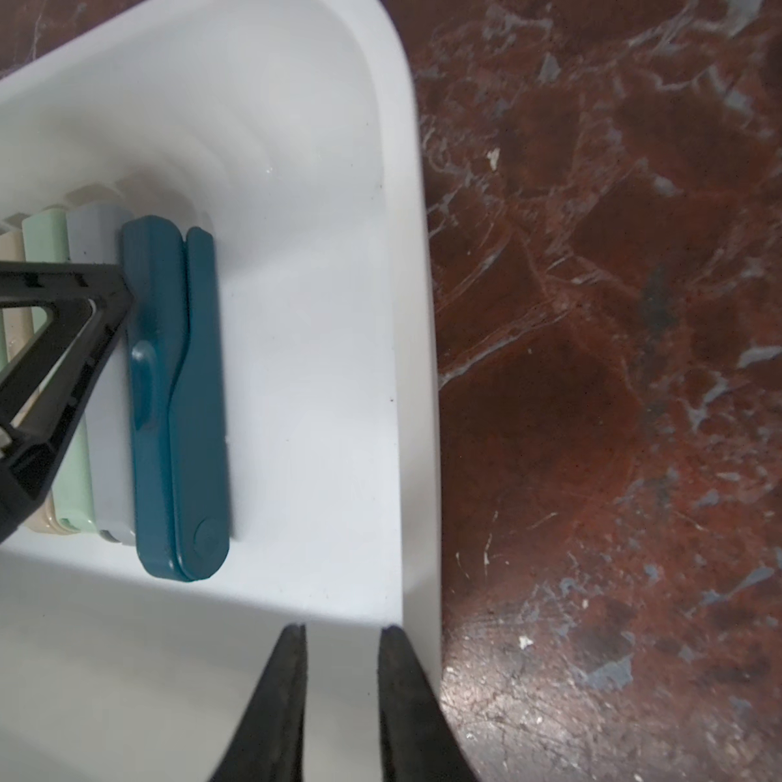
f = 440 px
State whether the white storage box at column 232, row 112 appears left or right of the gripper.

Left

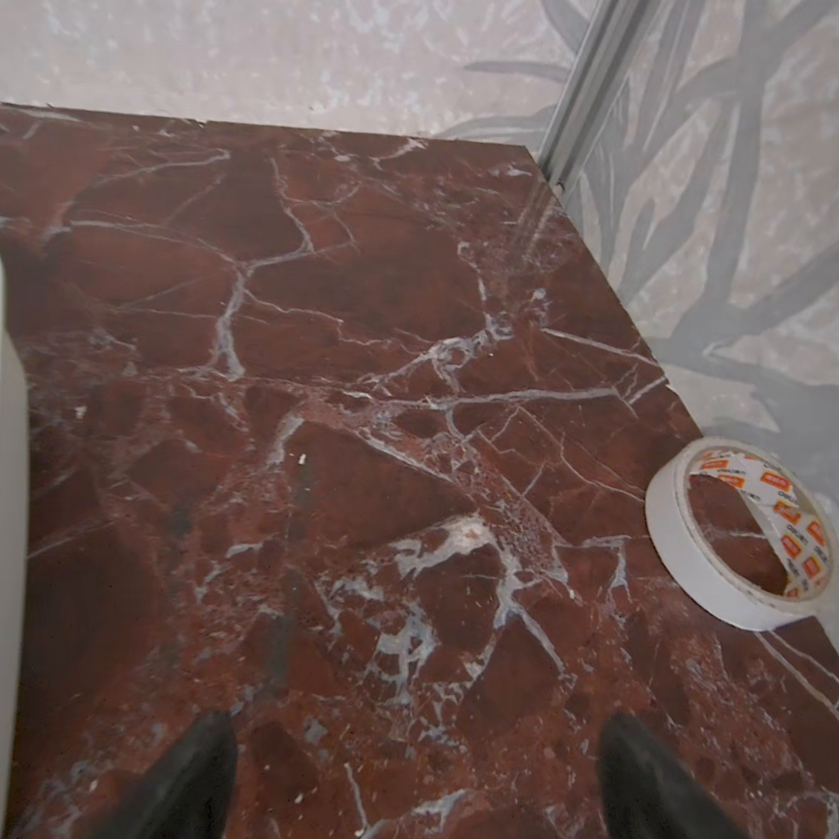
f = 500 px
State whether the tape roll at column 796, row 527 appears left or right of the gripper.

Right

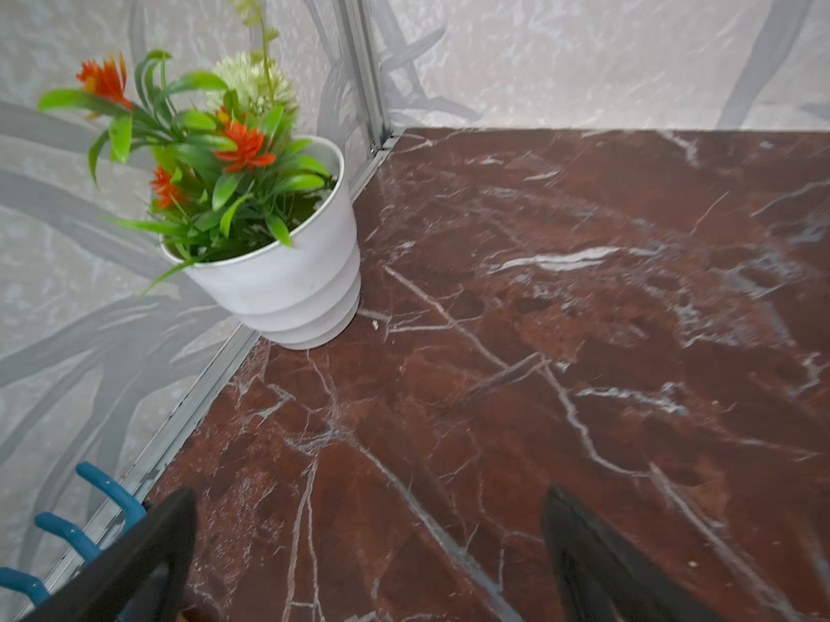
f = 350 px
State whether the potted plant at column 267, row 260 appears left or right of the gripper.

Left

